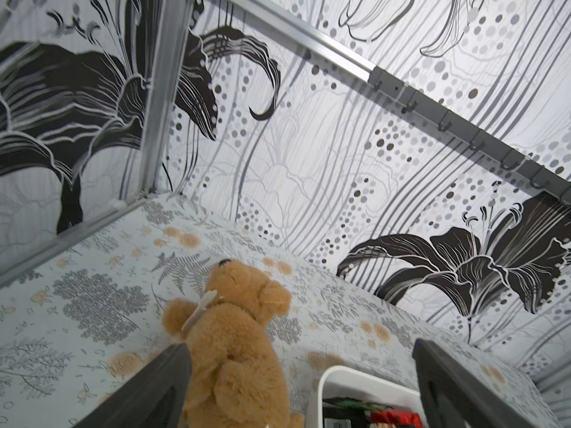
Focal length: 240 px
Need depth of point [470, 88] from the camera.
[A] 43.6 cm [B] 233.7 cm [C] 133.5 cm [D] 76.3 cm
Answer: [A]
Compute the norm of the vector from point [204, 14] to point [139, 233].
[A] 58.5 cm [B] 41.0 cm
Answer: [B]
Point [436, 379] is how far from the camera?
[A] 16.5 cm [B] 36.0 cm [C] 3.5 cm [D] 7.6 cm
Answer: [D]
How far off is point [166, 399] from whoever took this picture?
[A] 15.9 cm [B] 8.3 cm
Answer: [B]
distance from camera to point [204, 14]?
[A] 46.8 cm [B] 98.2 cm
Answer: [A]
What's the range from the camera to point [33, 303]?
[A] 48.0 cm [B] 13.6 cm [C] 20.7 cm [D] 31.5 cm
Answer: [D]
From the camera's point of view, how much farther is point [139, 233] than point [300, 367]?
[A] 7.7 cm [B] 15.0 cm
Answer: [A]
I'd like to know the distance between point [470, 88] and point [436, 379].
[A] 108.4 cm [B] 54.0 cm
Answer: [B]
